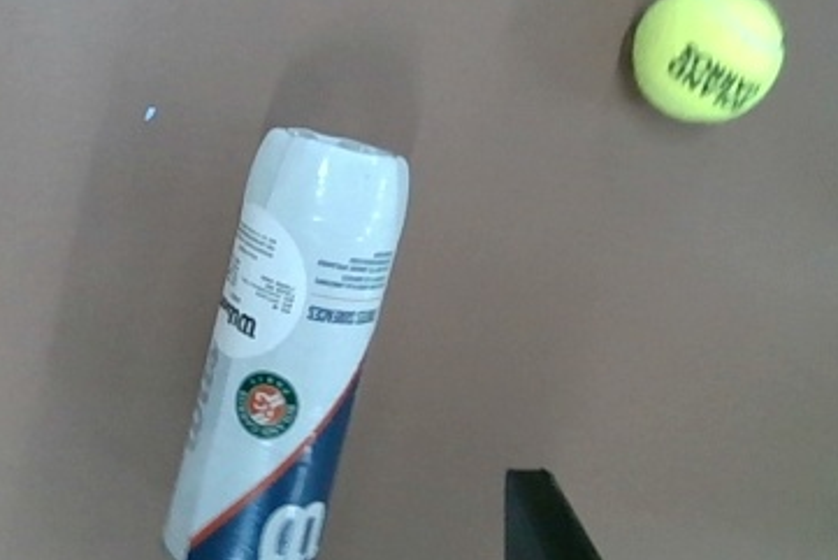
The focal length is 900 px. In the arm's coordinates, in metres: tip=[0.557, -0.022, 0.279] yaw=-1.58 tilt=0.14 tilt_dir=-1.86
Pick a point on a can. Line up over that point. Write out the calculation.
Can: at (291, 365)
Going straight down, the gripper lands at: (193, 191)
Offset right in the picture: about 0.038 m
Offset up in the picture: about -0.067 m
Picture right, in the arm's axes = (cos(yaw), sin(yaw)) = (cos(-1.58), sin(-1.58)) = (-0.009, -1.000)
Picture up, in the arm's axes = (-sin(yaw), cos(yaw)) = (1.000, -0.009)
Move = offset right * picture right + offset up * picture up = 0.038 * (-0.009, -1.000) + (-0.067) * (1.000, -0.009) = (-0.067, -0.037) m
New position = tip + move = (0.557, -0.022) + (-0.067, -0.037) = (0.490, -0.059) m
Length of the move = sqrt((-0.067)^2 + (-0.037)^2) = 0.077 m
Lined up before moving (within 0.02 m)? 0.077 >= 0.02, so no
